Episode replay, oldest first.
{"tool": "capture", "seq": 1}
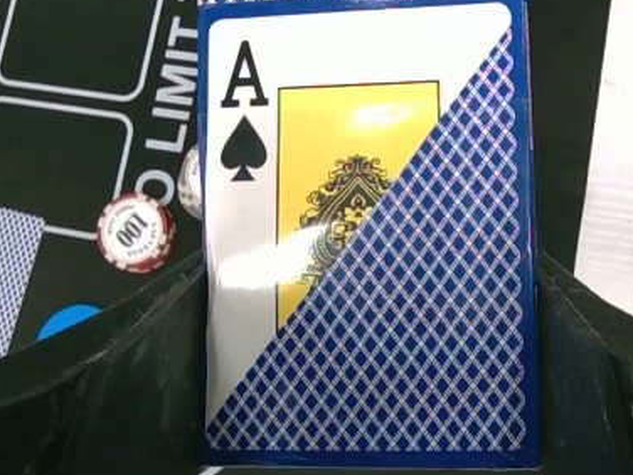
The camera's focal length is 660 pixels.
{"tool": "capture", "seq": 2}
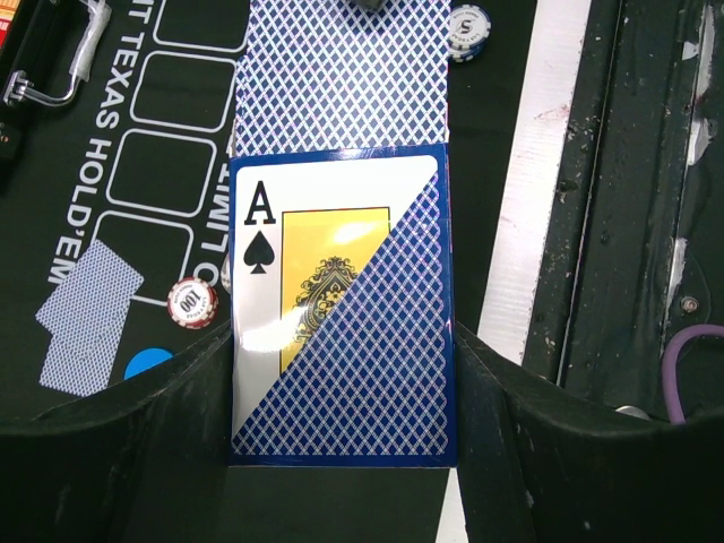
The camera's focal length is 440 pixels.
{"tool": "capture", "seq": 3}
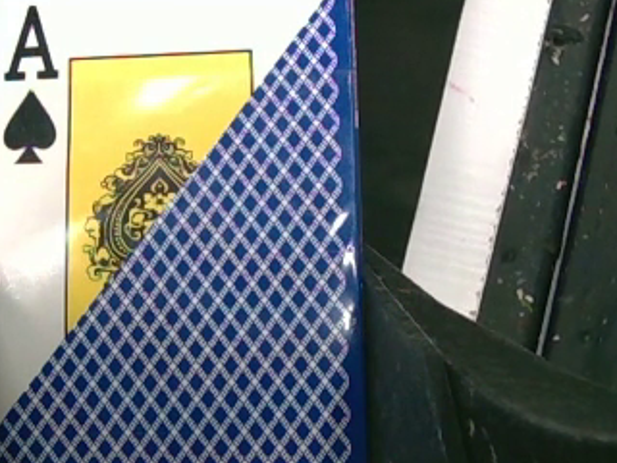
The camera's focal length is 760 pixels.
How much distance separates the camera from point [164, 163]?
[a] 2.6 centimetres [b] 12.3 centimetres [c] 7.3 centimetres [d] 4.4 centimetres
[b]
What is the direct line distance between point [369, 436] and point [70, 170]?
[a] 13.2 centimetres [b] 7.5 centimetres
[b]
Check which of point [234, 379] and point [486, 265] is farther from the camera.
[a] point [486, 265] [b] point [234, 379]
[a]
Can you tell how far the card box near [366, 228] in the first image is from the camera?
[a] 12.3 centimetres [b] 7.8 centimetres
[a]
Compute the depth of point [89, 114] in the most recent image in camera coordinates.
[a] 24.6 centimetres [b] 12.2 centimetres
[b]
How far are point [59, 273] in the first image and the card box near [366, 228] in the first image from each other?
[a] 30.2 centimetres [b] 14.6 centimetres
[a]
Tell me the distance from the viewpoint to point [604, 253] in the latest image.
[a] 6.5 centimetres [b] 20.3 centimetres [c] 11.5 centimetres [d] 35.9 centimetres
[d]
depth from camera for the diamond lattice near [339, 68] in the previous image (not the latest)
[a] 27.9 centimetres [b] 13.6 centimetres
[b]
